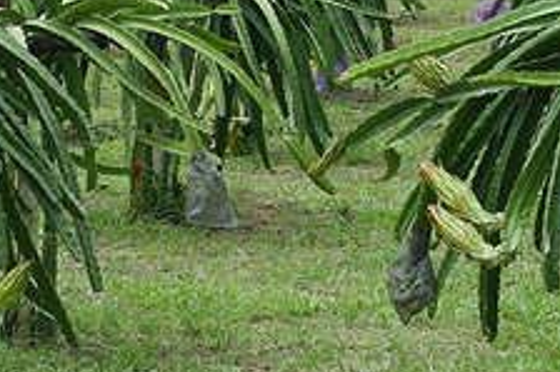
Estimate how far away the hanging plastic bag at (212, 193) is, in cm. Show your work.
Opposite edges: (197, 149), (221, 229)
Real size ~ 36.5 cm
Size in pixels = sqrt((221 - 197)**2 + (229 - 149)**2) = 84 px
Focal length ~ 1550 px
Depth = focal length * real size / size in pixels = 1550 * 36.5 / 84 = 673.5 cm
